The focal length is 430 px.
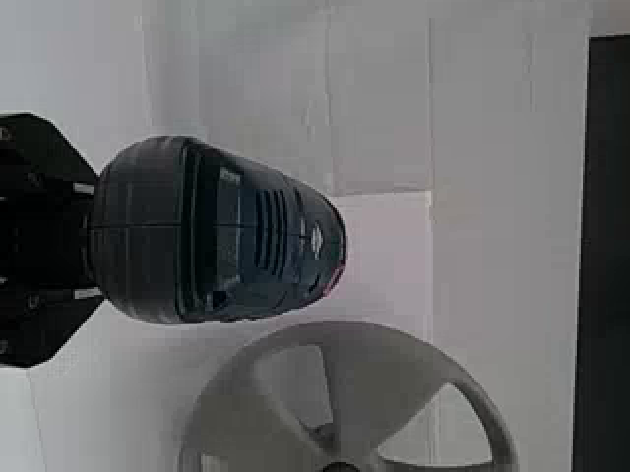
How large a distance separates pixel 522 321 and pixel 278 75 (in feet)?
2.717

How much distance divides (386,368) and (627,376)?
1217 mm

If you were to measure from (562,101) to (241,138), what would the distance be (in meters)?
0.738

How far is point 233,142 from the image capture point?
0.937m

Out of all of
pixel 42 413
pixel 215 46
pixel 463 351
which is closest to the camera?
pixel 42 413

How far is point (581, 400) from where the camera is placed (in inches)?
47.83

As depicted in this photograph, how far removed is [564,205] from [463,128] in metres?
0.310

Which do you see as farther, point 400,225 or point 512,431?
point 512,431

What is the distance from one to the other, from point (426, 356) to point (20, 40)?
51.4cm

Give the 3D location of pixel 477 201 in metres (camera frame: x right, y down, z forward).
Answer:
(0.374, -0.080, 1.029)

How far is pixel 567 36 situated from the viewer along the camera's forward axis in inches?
39.62

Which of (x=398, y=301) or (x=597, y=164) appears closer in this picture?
(x=398, y=301)

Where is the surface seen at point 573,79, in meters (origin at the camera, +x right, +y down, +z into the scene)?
(0.584, -0.356, 1.022)

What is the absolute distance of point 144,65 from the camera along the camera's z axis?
0.888m

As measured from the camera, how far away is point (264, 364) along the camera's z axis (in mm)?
347

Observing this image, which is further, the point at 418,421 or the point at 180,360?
the point at 418,421

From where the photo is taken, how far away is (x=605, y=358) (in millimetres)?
1206

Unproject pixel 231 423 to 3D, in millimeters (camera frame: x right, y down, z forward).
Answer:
(-70, 156, 346)

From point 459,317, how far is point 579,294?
355 mm

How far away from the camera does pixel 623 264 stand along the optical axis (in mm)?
1171

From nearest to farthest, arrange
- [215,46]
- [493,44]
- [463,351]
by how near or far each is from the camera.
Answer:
[215,46]
[493,44]
[463,351]

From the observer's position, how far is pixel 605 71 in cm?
108.8

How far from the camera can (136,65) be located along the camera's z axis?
82.9 centimetres
